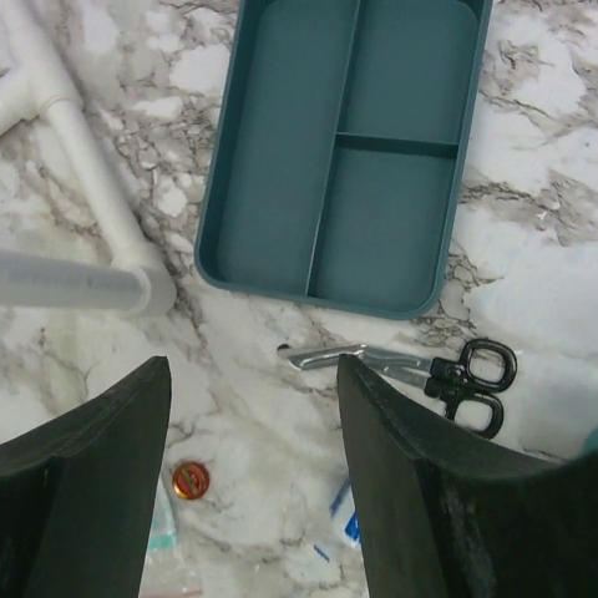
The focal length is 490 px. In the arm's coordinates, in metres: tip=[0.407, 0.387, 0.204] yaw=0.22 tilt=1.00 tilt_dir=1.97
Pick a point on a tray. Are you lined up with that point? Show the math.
Tray: pixel (345, 121)
Spot straight below the gripper: (334, 358)
Offset right in the picture ≈ 0.013 m
Offset up in the picture ≈ 0.157 m
Picture right, in the arm's axes = (cos(yaw), sin(yaw)) = (cos(0.22), sin(0.22)) = (0.976, 0.218)
Picture up, in the arm's axes = (-sin(yaw), cos(yaw)) = (-0.218, 0.976)
Move = offset right × picture right + offset up × picture up = 0.013 × (0.976, 0.218) + 0.157 × (-0.218, 0.976) = (-0.022, 0.156) m
Target = tip + move = (0.407, 0.387) + (-0.022, 0.156) = (0.385, 0.543) m
Length of the move = √((-0.022)² + 0.156²) = 0.158 m
Lined up (within 0.02 m)? 0.158 ≥ 0.02, so no
